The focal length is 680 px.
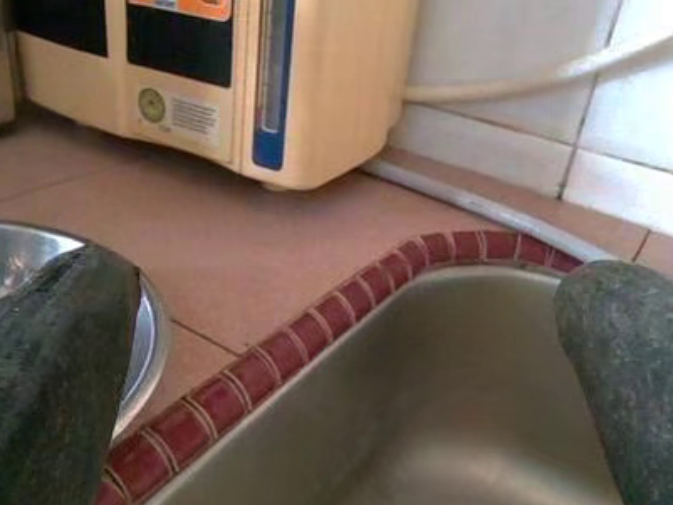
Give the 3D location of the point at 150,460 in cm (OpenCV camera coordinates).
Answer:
(-6.0, 6.6, 21.1)

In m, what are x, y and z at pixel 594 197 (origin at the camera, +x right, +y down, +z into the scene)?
(0.160, -0.035, 0.429)

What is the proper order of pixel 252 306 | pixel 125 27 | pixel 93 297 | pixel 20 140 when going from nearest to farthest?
pixel 93 297
pixel 252 306
pixel 125 27
pixel 20 140

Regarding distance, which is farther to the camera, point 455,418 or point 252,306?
point 455,418

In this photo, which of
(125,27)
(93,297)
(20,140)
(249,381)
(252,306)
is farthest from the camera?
(20,140)

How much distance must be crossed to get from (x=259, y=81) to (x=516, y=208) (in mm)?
181

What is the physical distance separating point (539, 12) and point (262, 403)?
297 millimetres

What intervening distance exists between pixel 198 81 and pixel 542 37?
8.34 inches

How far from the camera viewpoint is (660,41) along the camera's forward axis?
379mm

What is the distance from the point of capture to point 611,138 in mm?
413

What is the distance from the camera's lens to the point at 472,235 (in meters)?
0.38

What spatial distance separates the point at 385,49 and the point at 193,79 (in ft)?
0.35

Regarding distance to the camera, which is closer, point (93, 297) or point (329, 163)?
point (93, 297)

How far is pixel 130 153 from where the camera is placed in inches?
16.47

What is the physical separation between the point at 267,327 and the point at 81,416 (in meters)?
0.21

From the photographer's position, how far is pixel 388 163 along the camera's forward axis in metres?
0.43

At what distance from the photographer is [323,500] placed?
0.34 m

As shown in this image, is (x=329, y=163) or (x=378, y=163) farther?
(x=378, y=163)

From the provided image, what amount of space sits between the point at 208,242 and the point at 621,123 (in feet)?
0.83

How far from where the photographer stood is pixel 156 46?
35.1cm

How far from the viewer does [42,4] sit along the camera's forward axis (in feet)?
1.26

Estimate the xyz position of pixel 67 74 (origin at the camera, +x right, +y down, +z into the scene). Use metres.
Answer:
(-0.161, -0.107, 0.394)

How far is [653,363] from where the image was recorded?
0.08m
